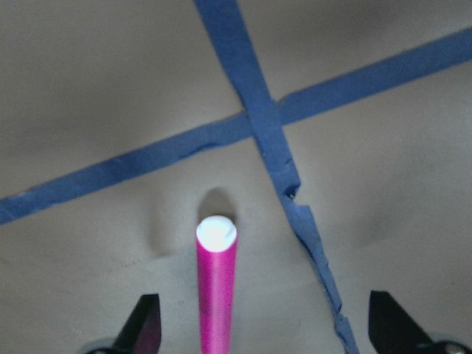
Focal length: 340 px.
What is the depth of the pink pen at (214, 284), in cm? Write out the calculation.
Actual size: about 1.5 cm
Opposite edges: (198, 284), (234, 284)
Size in pixels = 234 - 198 = 36 px
Distance from the camera = focal length * actual size / size in pixels = 340 * 1.5 / 36 = 14.2 cm
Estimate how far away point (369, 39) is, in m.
0.10
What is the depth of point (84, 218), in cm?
12.9
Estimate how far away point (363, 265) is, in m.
0.16
